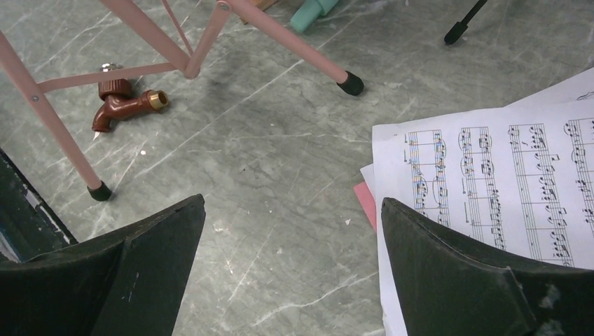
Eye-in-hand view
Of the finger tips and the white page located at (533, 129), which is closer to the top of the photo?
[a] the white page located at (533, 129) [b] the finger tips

a

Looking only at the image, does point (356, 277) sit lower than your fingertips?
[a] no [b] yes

b

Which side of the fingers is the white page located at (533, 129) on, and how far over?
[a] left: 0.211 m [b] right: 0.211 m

b

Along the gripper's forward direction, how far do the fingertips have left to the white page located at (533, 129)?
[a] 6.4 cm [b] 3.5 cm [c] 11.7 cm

c

